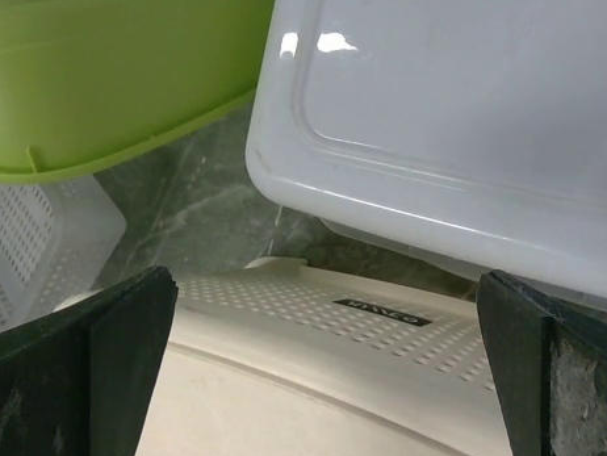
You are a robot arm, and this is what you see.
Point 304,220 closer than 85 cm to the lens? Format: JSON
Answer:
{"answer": true}
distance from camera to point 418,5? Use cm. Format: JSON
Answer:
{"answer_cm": 23.8}
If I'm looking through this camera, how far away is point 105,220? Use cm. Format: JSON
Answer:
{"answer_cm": 52.2}
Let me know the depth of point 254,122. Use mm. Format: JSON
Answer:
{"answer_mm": 292}
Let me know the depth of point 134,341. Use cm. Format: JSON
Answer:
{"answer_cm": 12.1}
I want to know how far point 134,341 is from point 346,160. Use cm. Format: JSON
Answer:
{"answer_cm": 16.1}
